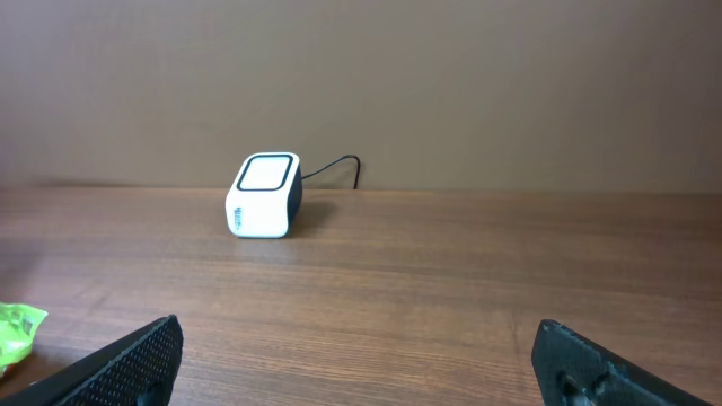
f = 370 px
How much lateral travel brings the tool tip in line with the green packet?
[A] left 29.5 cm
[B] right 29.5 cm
A
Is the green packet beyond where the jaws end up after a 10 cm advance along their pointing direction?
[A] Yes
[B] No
A
